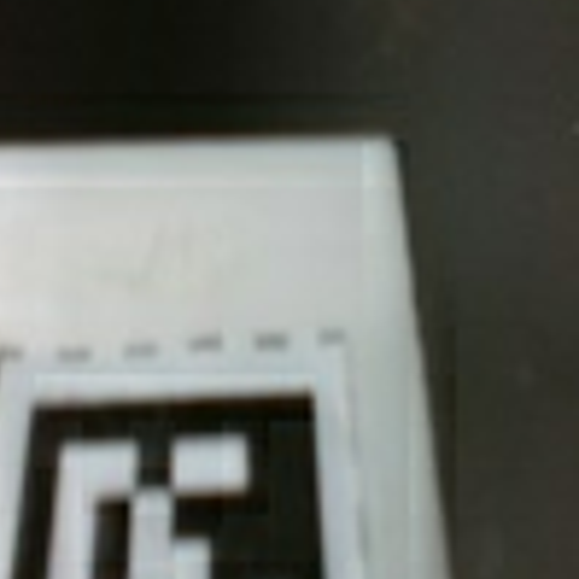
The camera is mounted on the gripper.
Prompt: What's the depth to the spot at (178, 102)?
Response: About 0.131 m.

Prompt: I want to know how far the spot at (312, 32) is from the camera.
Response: About 0.127 m.

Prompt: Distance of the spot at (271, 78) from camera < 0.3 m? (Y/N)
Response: Y.

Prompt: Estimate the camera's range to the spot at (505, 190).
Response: About 0.136 m.

